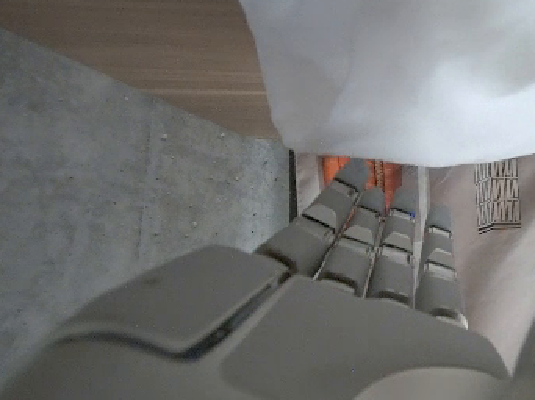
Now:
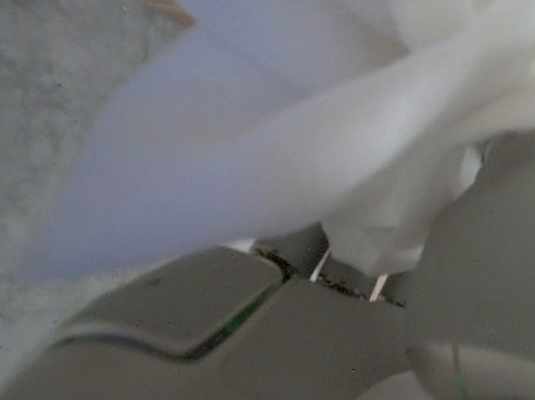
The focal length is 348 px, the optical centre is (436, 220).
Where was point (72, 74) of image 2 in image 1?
[83, 165]
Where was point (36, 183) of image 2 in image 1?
[53, 276]
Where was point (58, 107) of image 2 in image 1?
[71, 198]
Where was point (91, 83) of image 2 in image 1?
[100, 172]
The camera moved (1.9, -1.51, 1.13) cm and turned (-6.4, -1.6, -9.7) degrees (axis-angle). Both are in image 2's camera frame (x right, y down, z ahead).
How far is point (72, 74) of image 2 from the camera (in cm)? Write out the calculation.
In image 1: (83, 165)
Lens distortion: small, but non-square pixels can throw off triangulation
Depth: about 29.4 cm
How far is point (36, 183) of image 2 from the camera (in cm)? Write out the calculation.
In image 1: (53, 276)
Lens distortion: small
With the camera's turn undone = (53, 276) rotated by (6.4, 1.6, 9.7) degrees = (74, 174)
Parallax in x = 74 - 36 = 38 px
Pixels from centre = 74 - 436 = -362 px
Depth = (focal length * move right - pixels from centre * move ahead) / parallax = (348 * 1.9 - (-362) * 1.13) / 38 = (661.2 - (-409.06)) / 38 = 1070.26 / 38 = 28.2 cm
